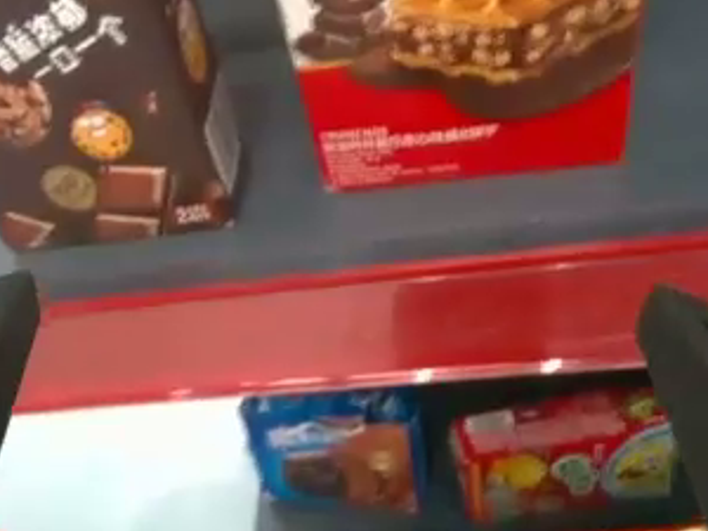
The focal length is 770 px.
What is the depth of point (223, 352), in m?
0.235
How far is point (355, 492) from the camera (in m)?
0.536
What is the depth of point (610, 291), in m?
0.206
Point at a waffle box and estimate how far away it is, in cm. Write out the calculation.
Pixel: (461, 17)
Opposite edges: (291, 53), (633, 53)
Span in pixels = 633 - 291 = 342 px
True span ≈ 8.5 cm
Distance = focal length · true span / span in pixels = 770 · 8.5 / 342 = 19.1 cm
